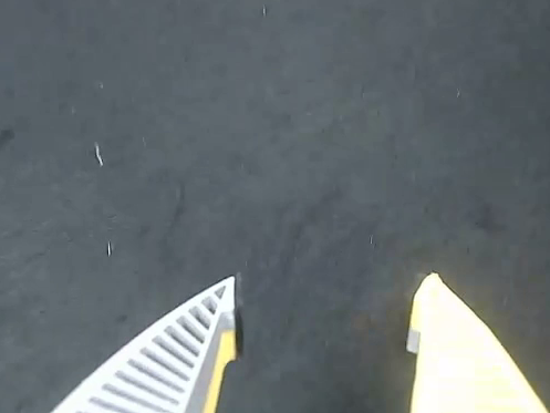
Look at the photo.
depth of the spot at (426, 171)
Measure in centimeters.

roughly 28.8 centimeters

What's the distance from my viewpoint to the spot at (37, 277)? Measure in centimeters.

roughly 23.9 centimeters

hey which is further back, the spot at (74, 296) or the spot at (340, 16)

the spot at (340, 16)

